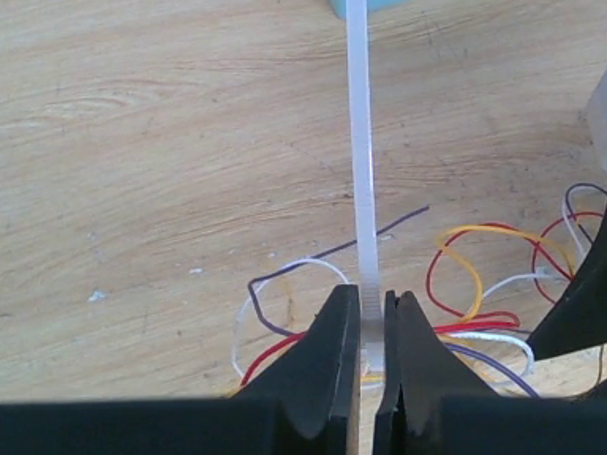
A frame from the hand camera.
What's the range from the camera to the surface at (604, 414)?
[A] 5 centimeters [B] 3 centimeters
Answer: [B]
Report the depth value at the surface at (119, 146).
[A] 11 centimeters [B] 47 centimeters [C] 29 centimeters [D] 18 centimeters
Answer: [B]
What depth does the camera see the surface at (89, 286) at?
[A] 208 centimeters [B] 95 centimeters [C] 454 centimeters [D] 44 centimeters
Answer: [D]
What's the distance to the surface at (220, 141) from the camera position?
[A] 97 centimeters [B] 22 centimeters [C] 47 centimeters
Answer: [C]
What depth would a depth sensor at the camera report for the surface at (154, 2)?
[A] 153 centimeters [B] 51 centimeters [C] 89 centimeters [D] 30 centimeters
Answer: [B]
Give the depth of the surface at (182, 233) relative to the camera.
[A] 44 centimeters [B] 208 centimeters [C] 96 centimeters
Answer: [A]
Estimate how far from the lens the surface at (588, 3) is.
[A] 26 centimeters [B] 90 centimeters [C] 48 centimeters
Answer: [C]
